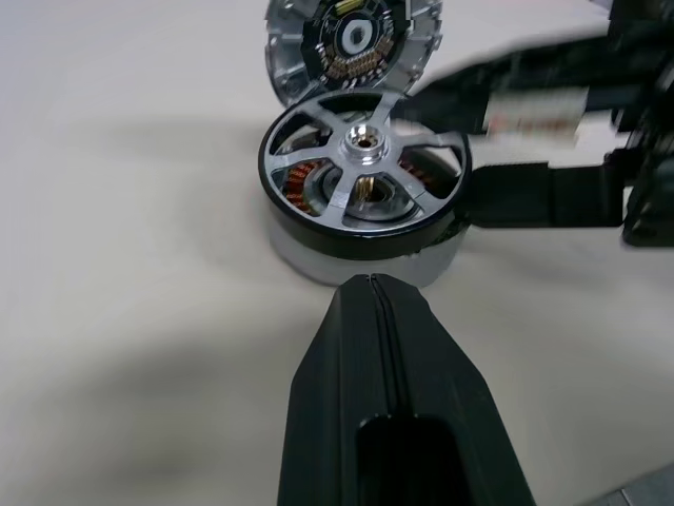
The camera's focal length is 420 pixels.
- closest to cam between the lid at (353, 43) and the spot at (471, 130)?
- the spot at (471, 130)
- Please determine how far apart the spot at (632, 112) and the lid at (353, 43) are.
- 4.6 inches
- Tell me how far it is between the spot at (471, 130) and the spot at (238, 231).
- 4.5 inches
- So how far away from us is the spot at (362, 97) in this picture?
- 7.2 inches
- Not the pixel distance, the real one: how far is the spot at (412, 135) from the spot at (421, 166)?
- 0.5 inches
- What's the range from the camera to the spot at (412, 135)?
- 6.7 inches
- quick q: the spot at (632, 112) farther from cam than the spot at (238, 231)? Reply YES or NO.
- NO
